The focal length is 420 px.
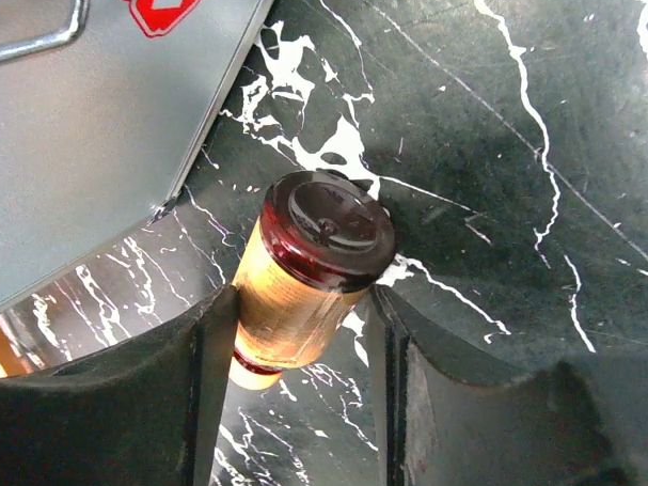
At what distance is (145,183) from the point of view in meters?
0.15

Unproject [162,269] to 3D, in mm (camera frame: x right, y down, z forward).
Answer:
(-90, 15, 234)

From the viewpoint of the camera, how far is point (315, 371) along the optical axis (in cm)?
21.5

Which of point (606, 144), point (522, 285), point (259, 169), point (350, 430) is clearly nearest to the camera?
point (606, 144)

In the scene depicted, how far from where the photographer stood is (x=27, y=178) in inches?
3.87

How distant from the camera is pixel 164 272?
235 millimetres

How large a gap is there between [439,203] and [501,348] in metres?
0.06

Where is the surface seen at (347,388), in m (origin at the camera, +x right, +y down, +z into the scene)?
(0.012, 0.073, 0.211)

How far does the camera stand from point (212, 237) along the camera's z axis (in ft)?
0.66

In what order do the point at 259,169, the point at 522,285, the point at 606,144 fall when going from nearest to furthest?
the point at 606,144 → the point at 522,285 → the point at 259,169

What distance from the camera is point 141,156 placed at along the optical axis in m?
0.14

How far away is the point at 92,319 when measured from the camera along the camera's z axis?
314 mm

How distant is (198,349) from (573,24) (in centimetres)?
11.5

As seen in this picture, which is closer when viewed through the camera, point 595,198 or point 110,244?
point 595,198

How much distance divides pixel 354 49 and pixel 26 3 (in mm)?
85

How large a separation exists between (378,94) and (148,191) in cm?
9.4

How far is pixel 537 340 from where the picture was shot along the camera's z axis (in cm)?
14.6

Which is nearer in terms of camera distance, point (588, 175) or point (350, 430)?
point (588, 175)

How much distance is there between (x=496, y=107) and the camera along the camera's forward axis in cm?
11.5

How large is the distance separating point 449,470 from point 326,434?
0.19 m

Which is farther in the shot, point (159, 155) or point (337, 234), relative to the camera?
point (159, 155)

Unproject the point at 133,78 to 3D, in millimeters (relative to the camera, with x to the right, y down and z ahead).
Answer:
(-46, -40, 102)

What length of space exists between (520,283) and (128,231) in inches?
6.07
